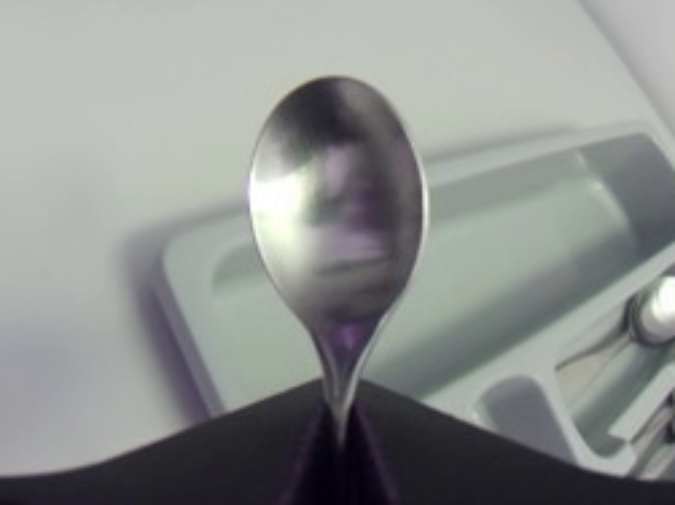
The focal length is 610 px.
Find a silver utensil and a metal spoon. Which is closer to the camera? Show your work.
Silver utensil: pixel (660, 310), depth: about 35.8 cm
Metal spoon: pixel (337, 194), depth: about 9.2 cm
Compare the depths: 9.2 < 35.8
Closer to the camera: metal spoon
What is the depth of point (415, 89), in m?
0.360
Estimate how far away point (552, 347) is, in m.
0.241
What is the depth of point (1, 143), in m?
0.206
